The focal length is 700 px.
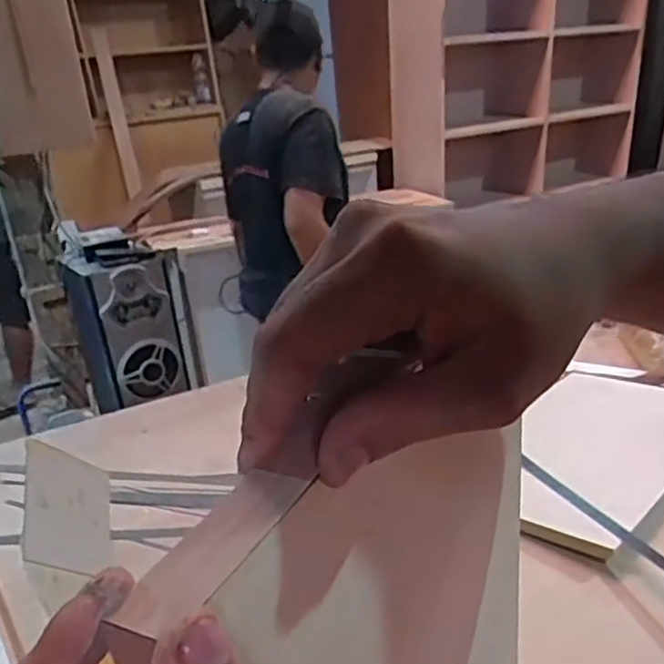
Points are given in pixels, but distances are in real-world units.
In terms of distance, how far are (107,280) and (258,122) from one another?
69.6 centimetres

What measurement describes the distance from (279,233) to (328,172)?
216 millimetres

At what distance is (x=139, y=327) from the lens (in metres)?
2.091

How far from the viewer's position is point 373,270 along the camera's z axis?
20.6 centimetres

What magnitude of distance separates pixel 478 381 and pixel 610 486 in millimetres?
1100

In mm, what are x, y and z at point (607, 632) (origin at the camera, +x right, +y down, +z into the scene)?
(345, 375, 830)

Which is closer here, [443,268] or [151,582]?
[151,582]

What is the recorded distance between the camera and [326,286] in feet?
0.685

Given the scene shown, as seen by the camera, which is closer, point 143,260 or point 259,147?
point 259,147

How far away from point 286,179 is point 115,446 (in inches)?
28.29

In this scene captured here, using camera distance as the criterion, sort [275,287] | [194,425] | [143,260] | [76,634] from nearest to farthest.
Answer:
1. [76,634]
2. [194,425]
3. [275,287]
4. [143,260]

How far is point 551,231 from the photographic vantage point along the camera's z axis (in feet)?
0.802

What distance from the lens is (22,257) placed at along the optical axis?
2284 mm

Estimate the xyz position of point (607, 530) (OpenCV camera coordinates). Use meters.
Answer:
(0.378, 0.272, 0.926)

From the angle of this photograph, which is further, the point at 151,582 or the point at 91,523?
the point at 91,523

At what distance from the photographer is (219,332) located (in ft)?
7.619

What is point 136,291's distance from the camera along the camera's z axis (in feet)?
6.854

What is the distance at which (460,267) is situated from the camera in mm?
211

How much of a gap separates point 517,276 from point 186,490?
1090 mm

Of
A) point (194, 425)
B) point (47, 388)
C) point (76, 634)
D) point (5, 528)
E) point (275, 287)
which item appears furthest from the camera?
point (47, 388)

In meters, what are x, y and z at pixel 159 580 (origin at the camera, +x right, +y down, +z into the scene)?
(-0.045, 0.065, 0.179)

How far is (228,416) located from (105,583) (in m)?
1.343

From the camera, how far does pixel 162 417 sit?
4.777 ft
